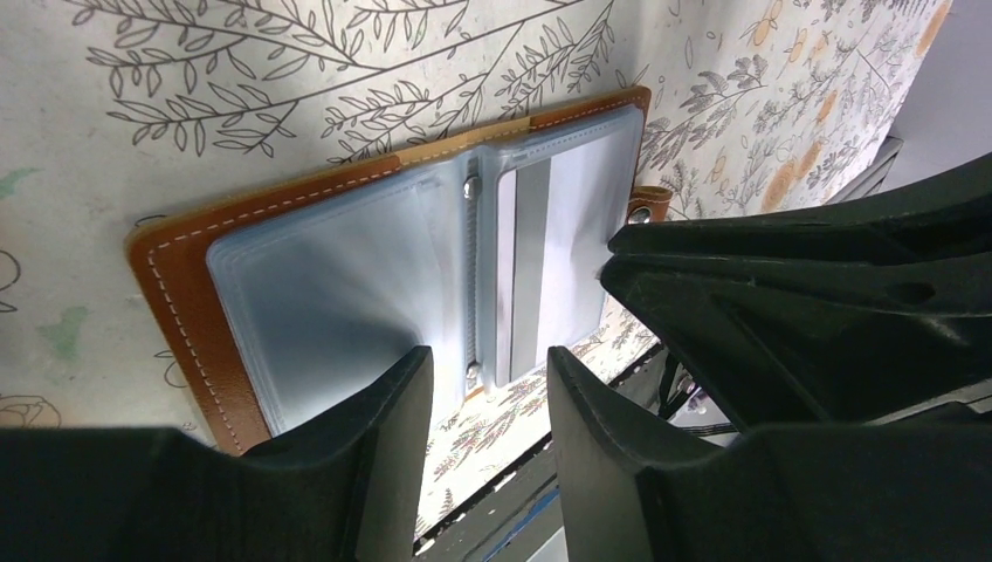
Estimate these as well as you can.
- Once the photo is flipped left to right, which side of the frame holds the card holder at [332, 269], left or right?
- Right
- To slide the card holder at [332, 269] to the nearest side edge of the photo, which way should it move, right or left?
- Left
